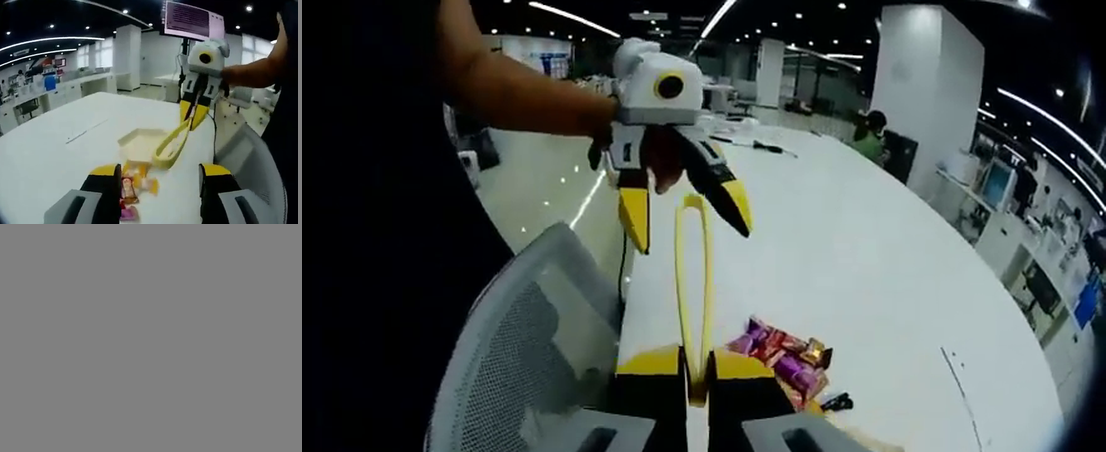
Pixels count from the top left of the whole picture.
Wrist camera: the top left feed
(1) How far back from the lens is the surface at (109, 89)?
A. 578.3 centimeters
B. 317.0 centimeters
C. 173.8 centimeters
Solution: B. 317.0 centimeters
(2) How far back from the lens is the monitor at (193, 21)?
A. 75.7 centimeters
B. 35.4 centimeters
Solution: A. 75.7 centimeters
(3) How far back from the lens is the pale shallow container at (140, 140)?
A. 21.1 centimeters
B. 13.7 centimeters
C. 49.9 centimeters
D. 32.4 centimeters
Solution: C. 49.9 centimeters
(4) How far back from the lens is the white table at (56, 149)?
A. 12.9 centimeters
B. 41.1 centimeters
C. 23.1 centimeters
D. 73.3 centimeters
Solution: B. 41.1 centimeters
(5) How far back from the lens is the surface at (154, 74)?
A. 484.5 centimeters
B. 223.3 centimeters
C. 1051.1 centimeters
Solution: A. 484.5 centimeters
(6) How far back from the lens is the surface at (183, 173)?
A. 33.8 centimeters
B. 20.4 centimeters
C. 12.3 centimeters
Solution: A. 33.8 centimeters
